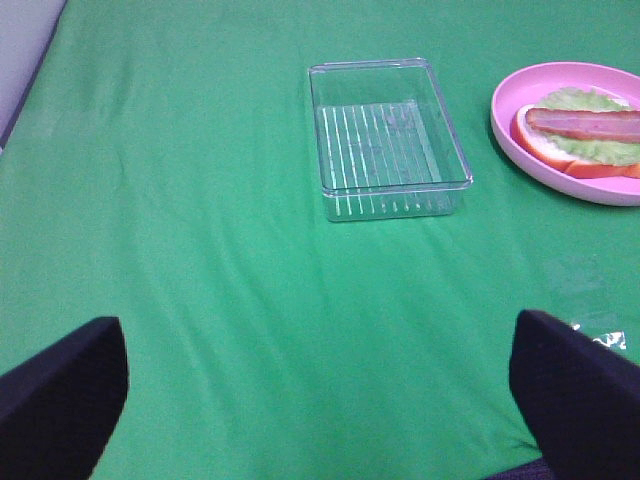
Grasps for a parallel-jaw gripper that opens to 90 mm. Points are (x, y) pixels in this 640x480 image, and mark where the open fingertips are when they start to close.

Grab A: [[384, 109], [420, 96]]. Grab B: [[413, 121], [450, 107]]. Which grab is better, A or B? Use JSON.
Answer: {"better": "B", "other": "finger_hits_object"}

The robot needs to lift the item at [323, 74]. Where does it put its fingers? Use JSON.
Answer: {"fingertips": [[417, 133], [461, 133]]}

